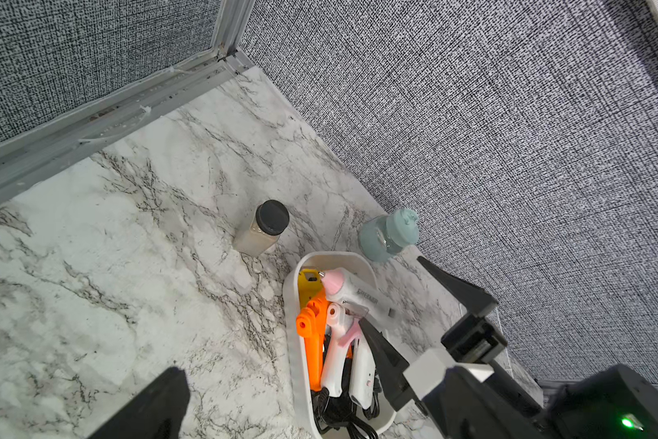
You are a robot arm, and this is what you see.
In this photo, which way should my eyes move to go from the pale teal bottle @ (x=387, y=233) to the black lid, right or left?
Left
Suppose the robot is aiming for the pale teal bottle @ (x=387, y=233) but is positioned above the black lid by mistake. To fix this, should it move right or left?
Right
If a cord tied at the lens exactly reached the orange glue gun, would it be too short for the pale teal bottle @ (x=387, y=233)?
Yes
